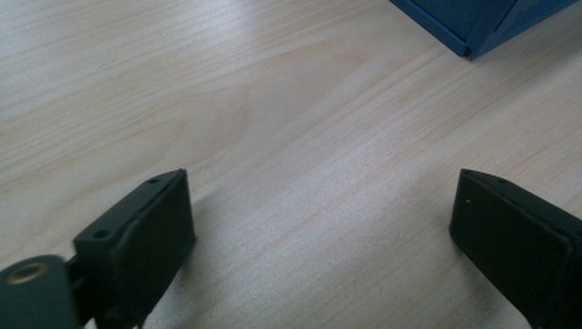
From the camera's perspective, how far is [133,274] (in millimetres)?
62

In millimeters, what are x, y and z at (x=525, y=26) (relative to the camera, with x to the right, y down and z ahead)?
(110, -65, 139)

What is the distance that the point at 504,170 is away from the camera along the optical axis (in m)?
0.111

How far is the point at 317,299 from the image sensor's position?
0.092m

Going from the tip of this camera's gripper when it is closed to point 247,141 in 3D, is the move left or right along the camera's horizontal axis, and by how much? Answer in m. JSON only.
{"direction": "left", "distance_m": 0.027}

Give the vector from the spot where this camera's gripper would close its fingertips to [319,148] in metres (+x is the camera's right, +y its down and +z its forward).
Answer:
(0.001, -0.014, 0.003)

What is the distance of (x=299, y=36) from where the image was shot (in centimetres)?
14.6

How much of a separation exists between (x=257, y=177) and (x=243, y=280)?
0.036 m

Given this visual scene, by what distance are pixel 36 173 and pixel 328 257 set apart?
0.114 m

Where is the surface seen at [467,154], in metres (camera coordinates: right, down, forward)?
(0.068, -0.004, 0.115)

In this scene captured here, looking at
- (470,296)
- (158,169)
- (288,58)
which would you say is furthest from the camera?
(288,58)

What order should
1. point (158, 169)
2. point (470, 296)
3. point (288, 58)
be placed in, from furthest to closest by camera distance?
point (288, 58) > point (158, 169) > point (470, 296)

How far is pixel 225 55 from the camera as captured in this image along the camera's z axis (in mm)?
140

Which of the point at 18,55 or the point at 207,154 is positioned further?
the point at 18,55

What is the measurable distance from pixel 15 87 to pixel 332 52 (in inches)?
5.67

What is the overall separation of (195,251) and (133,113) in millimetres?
67

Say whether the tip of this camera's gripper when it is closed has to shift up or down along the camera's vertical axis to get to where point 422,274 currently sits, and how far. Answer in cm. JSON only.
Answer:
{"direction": "down", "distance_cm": 2.8}

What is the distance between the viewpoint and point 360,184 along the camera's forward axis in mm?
110

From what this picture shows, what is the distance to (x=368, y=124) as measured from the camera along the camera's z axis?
12.2 cm

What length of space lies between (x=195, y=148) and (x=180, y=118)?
17 millimetres

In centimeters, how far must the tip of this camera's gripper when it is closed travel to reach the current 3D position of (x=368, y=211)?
2.2

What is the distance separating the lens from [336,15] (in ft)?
0.500

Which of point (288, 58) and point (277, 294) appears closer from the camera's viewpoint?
point (277, 294)

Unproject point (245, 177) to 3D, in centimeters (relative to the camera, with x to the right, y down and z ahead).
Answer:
(-1.7, 0.5, 11.1)

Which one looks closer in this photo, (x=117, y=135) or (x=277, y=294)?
(x=277, y=294)

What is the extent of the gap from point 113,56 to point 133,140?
5.1 cm

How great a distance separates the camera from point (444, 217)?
0.104 meters
